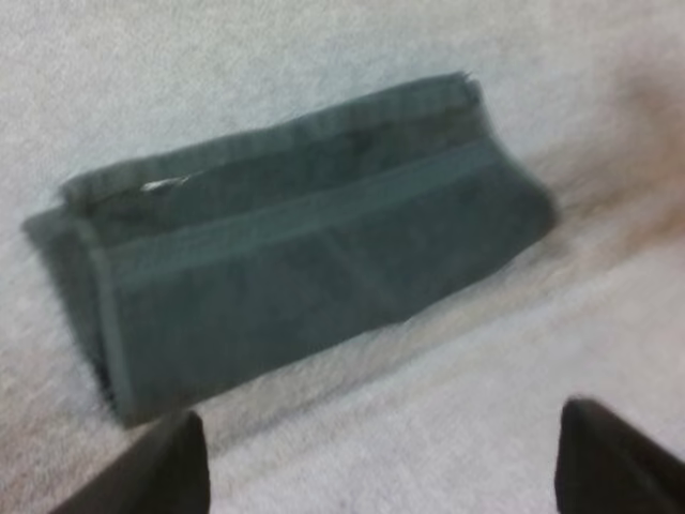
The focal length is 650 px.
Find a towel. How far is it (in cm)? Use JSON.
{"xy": [301, 246], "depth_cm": 38.5}
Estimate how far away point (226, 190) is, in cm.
37.3
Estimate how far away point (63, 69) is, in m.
0.35
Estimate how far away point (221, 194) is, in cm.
37.1
